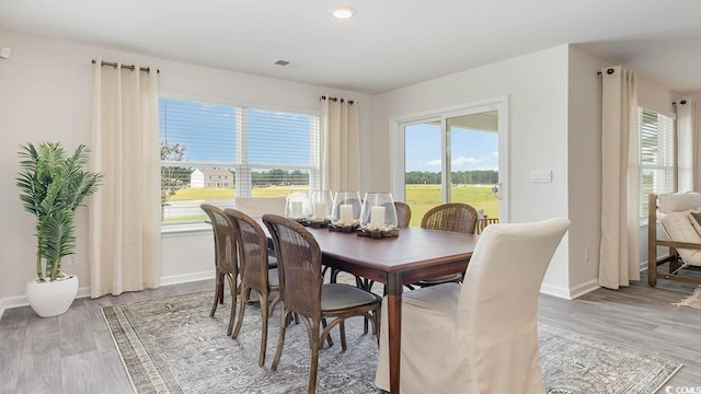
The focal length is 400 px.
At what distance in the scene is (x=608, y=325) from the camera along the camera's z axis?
2992mm

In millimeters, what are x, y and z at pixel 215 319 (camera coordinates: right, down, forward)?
(-1066, 963, 3152)

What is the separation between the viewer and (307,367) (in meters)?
2.33

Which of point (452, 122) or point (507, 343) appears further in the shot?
point (452, 122)

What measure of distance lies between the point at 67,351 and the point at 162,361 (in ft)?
2.27

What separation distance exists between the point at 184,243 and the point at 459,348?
3.47 metres

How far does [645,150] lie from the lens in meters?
5.14

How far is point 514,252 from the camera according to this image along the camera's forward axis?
63.9 inches

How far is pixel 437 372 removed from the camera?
1777 mm

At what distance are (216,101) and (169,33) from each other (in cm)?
111

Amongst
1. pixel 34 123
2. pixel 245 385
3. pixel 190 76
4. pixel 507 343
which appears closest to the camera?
pixel 507 343

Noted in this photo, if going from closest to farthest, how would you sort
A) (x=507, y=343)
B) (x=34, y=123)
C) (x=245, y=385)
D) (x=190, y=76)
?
(x=507, y=343)
(x=245, y=385)
(x=34, y=123)
(x=190, y=76)

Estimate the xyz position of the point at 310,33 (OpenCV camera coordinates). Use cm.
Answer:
(-34, -139, 340)

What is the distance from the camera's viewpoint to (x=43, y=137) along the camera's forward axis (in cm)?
354

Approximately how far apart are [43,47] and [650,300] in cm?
588

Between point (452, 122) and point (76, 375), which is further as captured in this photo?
point (452, 122)

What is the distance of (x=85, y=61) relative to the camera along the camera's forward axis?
3717 mm

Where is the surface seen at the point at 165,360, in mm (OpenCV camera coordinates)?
(-1110, 985, 2406)

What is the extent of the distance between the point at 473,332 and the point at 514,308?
0.25m

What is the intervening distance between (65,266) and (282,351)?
260cm

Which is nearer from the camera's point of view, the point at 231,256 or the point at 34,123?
the point at 231,256

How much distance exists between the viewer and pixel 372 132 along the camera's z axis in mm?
5867

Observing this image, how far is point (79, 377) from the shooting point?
2.21m
